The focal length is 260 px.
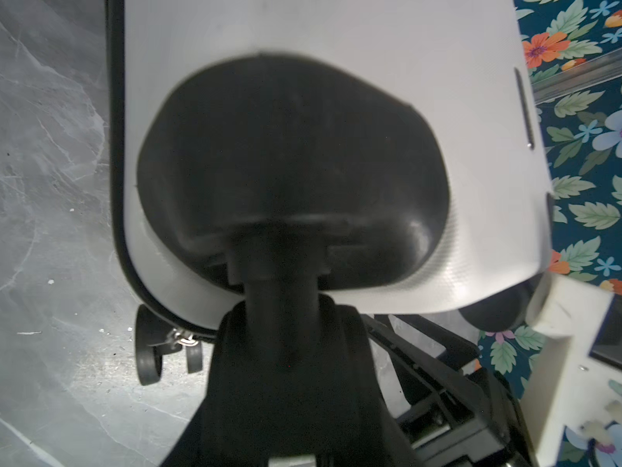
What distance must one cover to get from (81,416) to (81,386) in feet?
0.107

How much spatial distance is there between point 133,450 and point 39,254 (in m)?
0.315

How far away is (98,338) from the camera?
278mm

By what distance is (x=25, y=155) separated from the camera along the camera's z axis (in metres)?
0.250

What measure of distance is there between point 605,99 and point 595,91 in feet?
0.074

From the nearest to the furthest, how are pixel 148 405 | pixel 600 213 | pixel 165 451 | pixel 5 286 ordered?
pixel 165 451
pixel 5 286
pixel 148 405
pixel 600 213

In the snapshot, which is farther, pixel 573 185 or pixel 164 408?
pixel 573 185

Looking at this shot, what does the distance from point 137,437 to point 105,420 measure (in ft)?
0.135

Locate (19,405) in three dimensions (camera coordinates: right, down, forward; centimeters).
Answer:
(-30.2, 16.6, 24.8)

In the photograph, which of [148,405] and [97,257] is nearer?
[97,257]

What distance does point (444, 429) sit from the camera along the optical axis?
71 millimetres

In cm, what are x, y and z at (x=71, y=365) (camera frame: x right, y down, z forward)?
(-26.3, 13.5, 26.7)

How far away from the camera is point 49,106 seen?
25.8cm

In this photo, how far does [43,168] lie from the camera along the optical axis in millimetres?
257

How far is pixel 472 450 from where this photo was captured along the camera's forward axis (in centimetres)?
6.1

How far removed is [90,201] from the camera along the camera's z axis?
0.275 m

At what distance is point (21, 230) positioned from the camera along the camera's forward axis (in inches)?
9.81

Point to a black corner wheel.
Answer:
[146,347]
